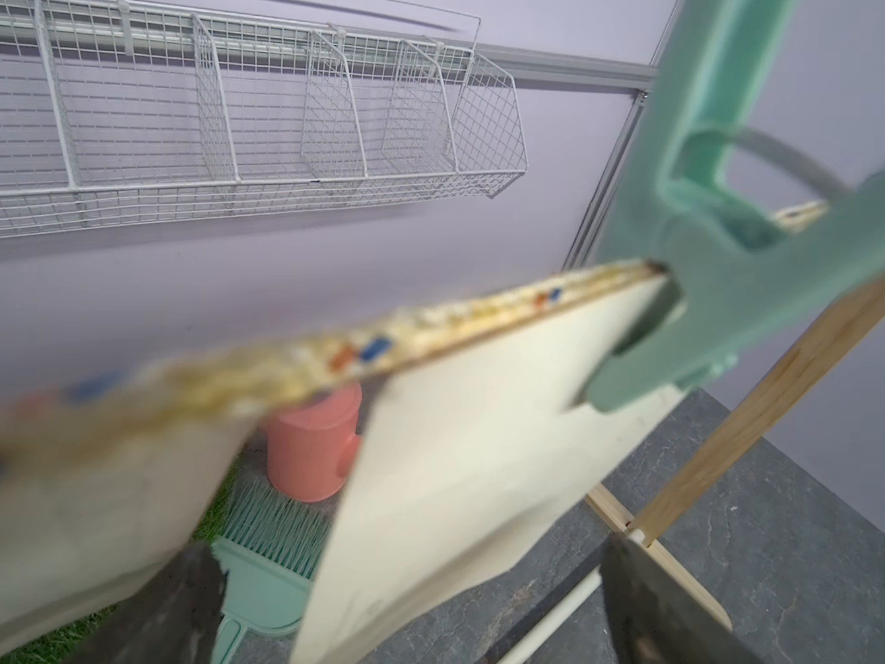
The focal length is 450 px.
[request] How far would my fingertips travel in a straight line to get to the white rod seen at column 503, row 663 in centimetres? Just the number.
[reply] 39.6
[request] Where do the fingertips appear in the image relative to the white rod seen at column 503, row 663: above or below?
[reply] above
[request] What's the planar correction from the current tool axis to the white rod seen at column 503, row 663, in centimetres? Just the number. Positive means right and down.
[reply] [9.1, 35.0]
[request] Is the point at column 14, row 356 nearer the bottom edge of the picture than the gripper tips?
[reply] no
